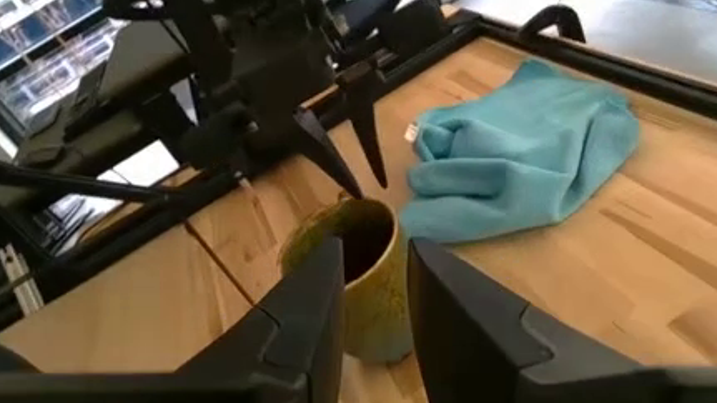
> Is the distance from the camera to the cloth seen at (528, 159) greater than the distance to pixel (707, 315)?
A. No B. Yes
B
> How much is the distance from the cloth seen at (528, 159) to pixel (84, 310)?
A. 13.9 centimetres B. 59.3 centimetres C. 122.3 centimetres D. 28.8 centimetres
B
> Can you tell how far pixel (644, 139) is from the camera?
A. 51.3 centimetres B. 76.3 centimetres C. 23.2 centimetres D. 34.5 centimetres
A
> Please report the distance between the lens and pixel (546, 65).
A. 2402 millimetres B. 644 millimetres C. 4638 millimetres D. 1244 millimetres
B
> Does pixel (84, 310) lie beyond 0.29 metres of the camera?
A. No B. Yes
B
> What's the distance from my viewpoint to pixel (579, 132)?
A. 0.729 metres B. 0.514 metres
B
